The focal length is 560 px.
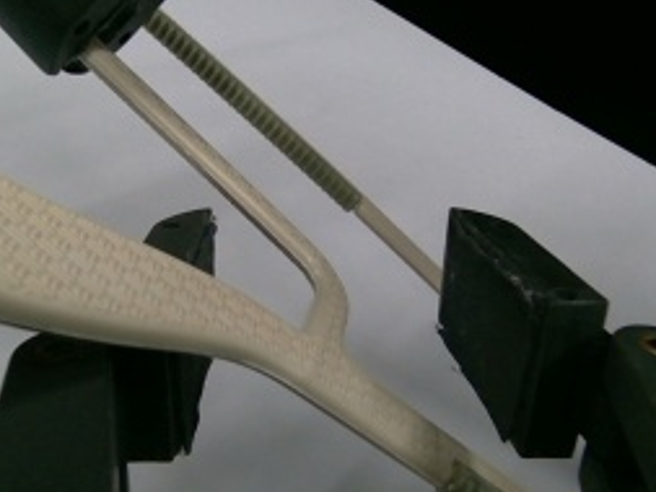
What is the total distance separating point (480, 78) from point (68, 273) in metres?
0.429

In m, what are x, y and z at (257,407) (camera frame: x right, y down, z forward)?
(-0.023, 0.053, 0.181)

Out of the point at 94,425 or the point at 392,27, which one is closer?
the point at 94,425

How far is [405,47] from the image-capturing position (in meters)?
0.436

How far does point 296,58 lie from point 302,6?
0.300ft

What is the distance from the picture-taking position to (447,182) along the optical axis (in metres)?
0.314

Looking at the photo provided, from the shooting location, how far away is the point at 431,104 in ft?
1.242

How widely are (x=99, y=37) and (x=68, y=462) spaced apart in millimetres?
78

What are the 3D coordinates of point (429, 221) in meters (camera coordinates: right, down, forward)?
(0.050, -0.012, 0.283)

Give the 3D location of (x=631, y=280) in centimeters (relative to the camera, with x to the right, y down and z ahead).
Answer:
(15.7, 1.8, 30.1)

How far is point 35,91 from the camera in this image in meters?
0.260

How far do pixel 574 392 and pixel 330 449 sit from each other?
111mm

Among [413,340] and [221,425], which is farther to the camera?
[413,340]

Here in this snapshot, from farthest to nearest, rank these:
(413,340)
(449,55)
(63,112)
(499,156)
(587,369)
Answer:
(449,55) → (499,156) → (63,112) → (413,340) → (587,369)

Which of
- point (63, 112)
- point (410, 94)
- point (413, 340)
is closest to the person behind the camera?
point (413, 340)

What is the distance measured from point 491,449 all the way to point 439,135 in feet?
0.678

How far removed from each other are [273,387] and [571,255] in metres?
0.188

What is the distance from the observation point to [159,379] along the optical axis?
70 mm

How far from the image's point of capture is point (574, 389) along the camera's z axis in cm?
8.3

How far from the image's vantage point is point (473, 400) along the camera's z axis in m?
0.211

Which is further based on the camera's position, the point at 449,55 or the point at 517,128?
the point at 449,55

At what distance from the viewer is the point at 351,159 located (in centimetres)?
30.1

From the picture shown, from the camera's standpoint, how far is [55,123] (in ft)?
0.816
